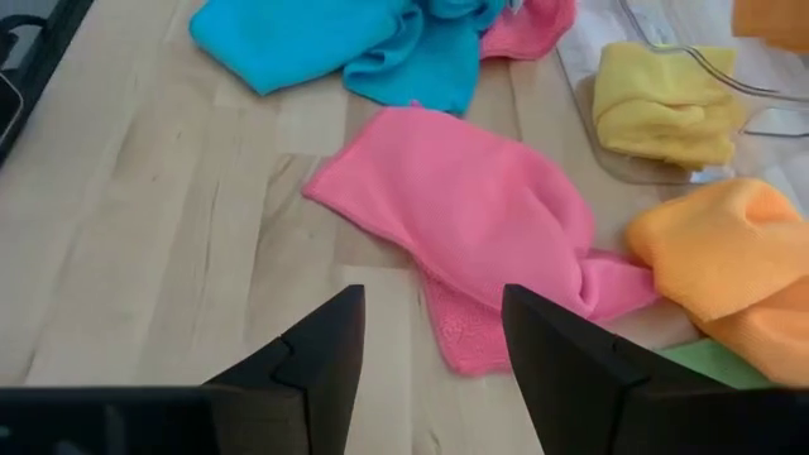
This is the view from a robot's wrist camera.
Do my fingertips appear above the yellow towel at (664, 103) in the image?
no
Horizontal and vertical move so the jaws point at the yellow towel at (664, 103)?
7.2 inches right, then 1.5 inches up
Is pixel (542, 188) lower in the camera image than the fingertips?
no
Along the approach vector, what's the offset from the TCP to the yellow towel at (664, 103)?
approx. 8.6 inches
